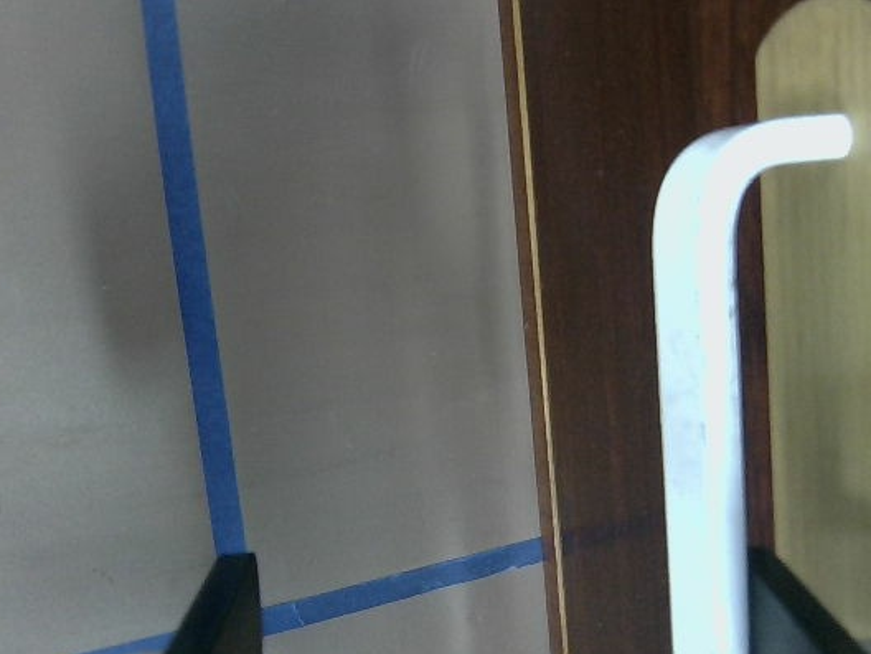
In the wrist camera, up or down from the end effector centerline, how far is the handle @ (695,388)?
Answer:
That's 4.3 cm up, gripper frame.
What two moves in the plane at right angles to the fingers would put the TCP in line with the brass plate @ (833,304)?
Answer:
You'd go 6.5 cm right and 5.6 cm up.
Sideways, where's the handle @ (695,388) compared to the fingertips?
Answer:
That's 3.5 cm right.
